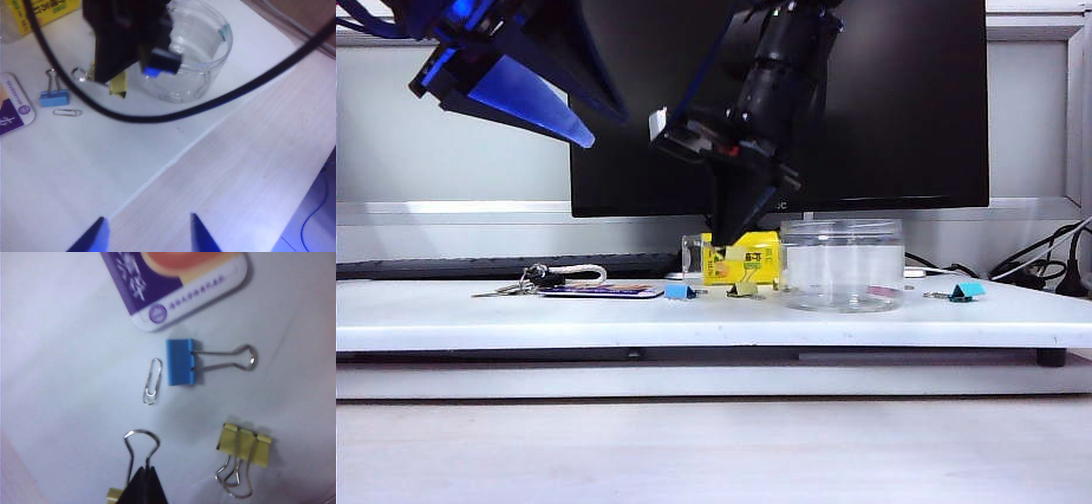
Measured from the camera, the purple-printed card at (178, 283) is 0.132 meters away.
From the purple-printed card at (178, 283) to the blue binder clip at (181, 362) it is 0.043 meters.
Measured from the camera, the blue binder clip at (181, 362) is 0.132 meters away.
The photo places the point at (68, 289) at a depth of 0.149 meters.
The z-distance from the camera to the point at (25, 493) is 0.170 meters.
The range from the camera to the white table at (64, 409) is 0.158 meters.
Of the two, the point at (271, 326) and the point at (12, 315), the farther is the point at (12, 315).
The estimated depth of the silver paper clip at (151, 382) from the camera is 0.144 meters.
